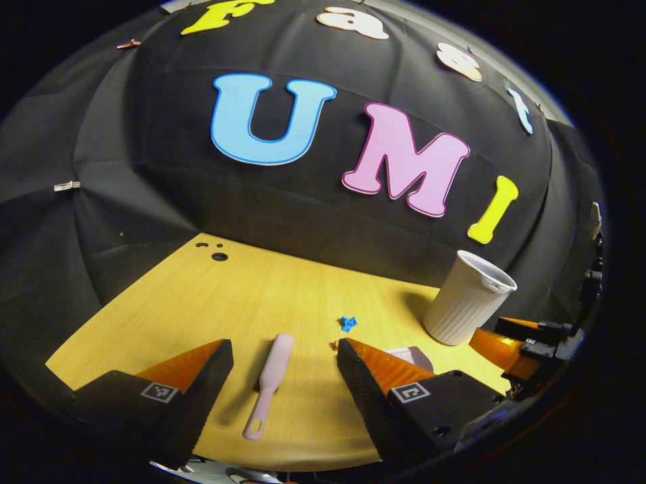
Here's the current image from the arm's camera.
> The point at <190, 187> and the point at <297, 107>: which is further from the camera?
the point at <190, 187>
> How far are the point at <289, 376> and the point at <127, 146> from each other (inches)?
35.5 in
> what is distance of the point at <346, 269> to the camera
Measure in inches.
31.4 in
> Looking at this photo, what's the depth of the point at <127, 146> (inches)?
17.0 in
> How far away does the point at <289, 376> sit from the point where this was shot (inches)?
12.5 in
